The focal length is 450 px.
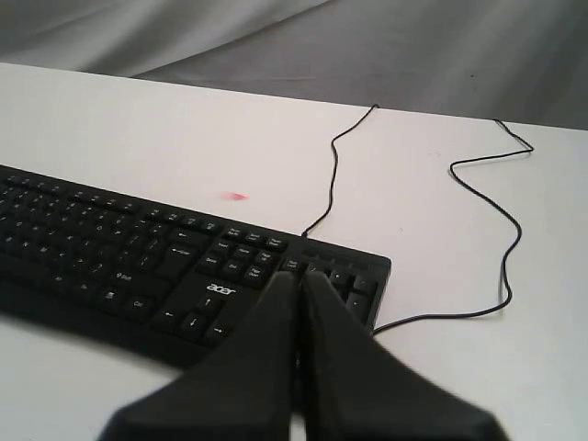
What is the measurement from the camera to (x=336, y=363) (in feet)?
0.24

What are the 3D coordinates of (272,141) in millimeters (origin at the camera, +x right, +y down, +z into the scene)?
(-27, -80, 593)

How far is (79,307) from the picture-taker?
1.071ft

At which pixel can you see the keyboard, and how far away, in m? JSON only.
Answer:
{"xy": [120, 243], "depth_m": 0.376}

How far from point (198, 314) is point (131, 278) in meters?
0.07

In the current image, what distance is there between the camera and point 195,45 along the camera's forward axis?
4.194ft

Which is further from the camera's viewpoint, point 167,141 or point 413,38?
point 413,38

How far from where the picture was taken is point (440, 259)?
1.316 ft

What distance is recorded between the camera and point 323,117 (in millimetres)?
659

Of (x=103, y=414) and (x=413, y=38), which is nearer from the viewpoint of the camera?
(x=103, y=414)

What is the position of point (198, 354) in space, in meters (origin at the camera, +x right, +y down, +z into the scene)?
(-0.062, 0.099, 0.297)

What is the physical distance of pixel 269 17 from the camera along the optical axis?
1.20 m

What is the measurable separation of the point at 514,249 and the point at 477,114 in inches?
34.58

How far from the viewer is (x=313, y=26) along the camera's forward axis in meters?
1.18

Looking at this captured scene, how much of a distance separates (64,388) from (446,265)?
304 mm

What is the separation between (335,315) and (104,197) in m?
0.39

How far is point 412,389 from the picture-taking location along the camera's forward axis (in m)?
0.06

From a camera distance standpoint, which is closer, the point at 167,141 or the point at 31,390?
the point at 31,390
